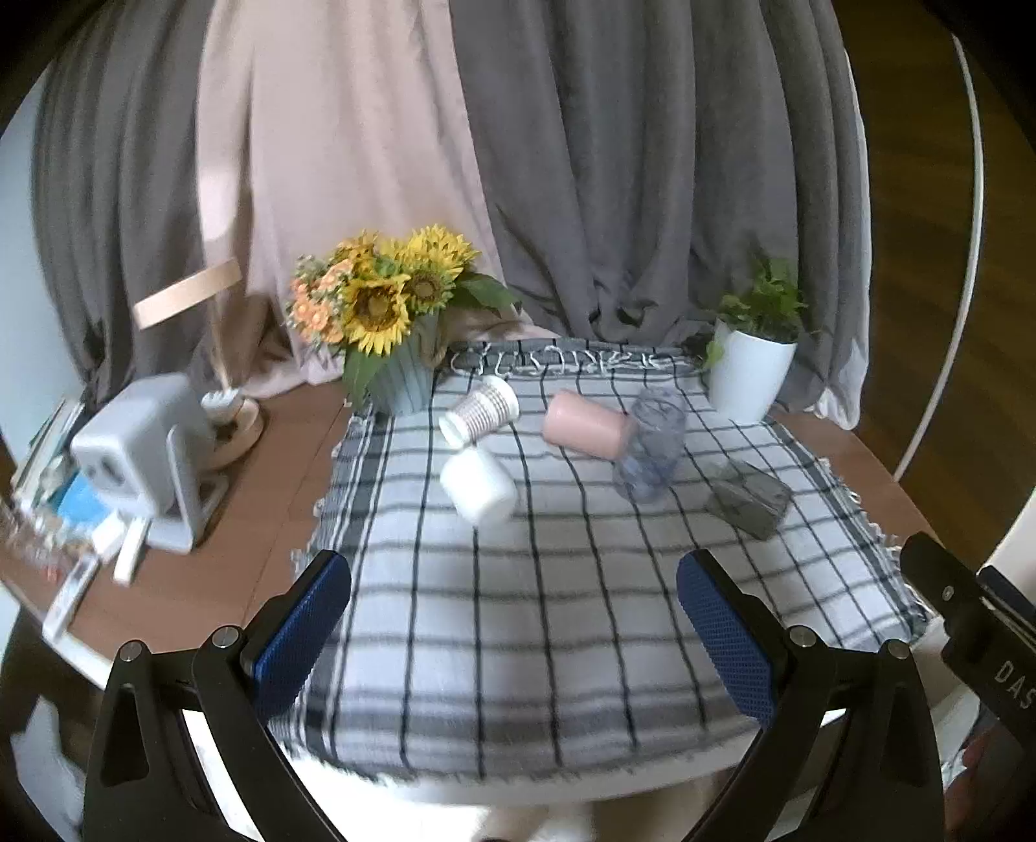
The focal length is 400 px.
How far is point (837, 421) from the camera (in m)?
0.58
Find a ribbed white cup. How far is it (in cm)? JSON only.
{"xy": [482, 411], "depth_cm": 51.7}
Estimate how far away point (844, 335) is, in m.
0.50
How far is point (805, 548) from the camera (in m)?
0.37
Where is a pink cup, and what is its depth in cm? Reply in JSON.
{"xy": [585, 431], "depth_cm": 48.5}
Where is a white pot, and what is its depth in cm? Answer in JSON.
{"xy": [750, 364], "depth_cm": 51.2}
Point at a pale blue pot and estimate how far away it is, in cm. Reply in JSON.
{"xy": [403, 382], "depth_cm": 55.6}
